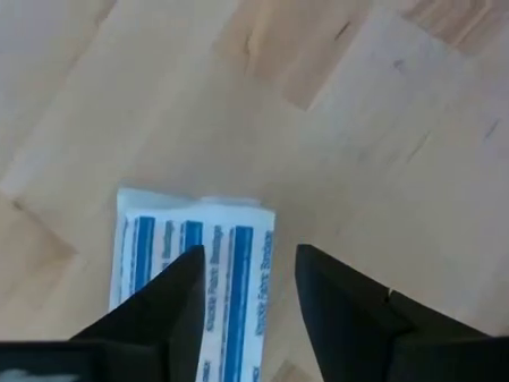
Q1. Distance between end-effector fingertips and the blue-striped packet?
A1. 4.4 centimetres

